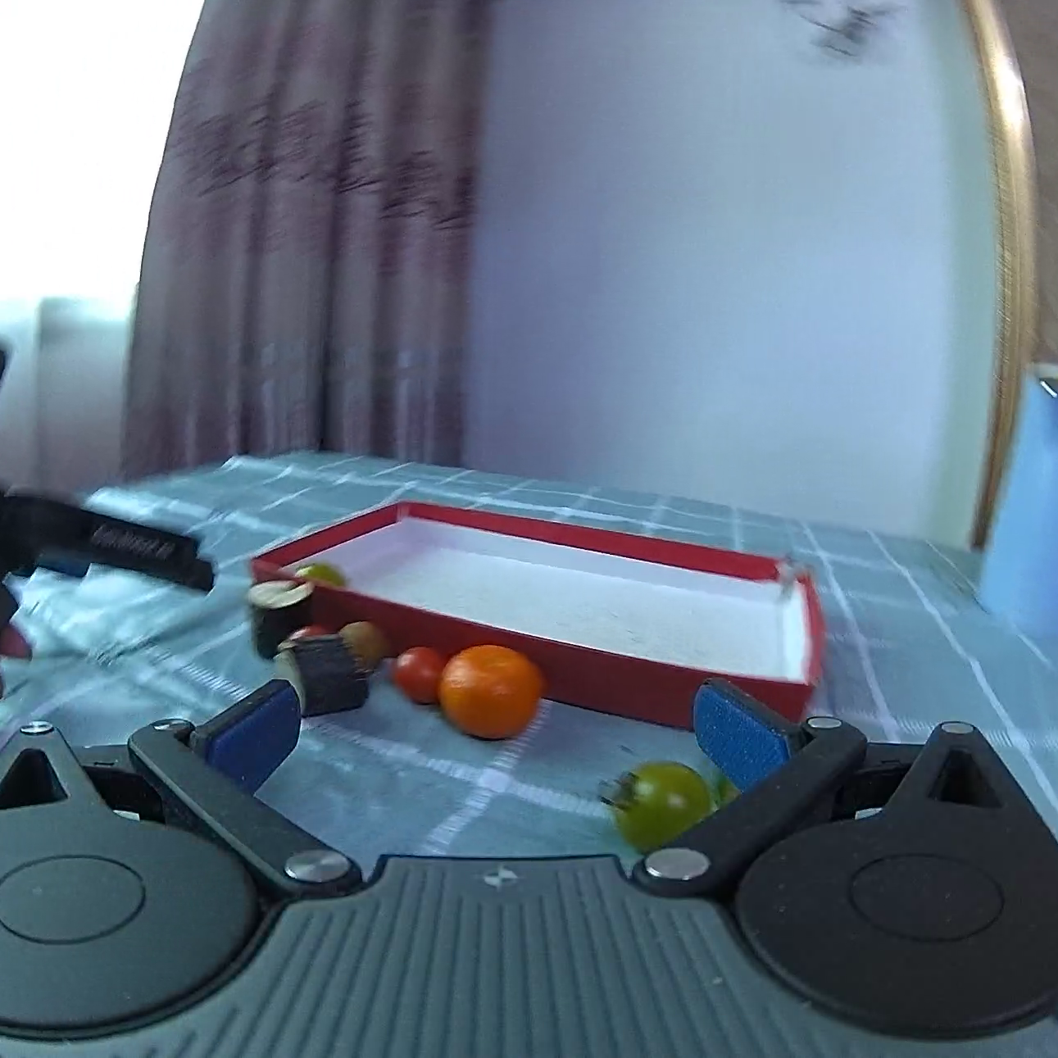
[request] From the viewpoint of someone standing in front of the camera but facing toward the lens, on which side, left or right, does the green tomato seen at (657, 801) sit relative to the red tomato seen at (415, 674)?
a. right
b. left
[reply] b. left
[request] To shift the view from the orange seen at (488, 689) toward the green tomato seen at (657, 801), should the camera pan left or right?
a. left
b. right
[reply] b. right
